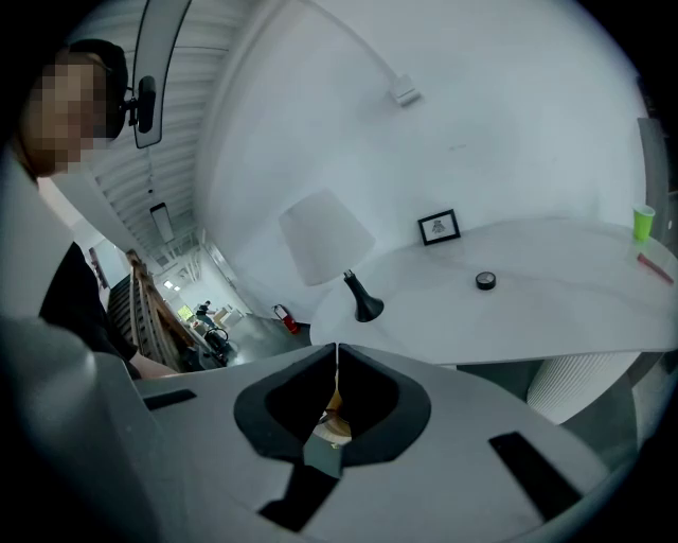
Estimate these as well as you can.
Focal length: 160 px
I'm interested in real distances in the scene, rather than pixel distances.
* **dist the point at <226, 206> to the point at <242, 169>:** 2.1 feet
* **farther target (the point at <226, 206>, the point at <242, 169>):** the point at <226, 206>
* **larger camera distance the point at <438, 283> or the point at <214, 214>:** the point at <214, 214>
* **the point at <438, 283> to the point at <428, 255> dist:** 0.6 feet
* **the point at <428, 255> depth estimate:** 1.8 feet
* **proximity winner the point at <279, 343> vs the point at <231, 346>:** the point at <279, 343>
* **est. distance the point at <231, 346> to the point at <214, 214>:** 8.4 feet
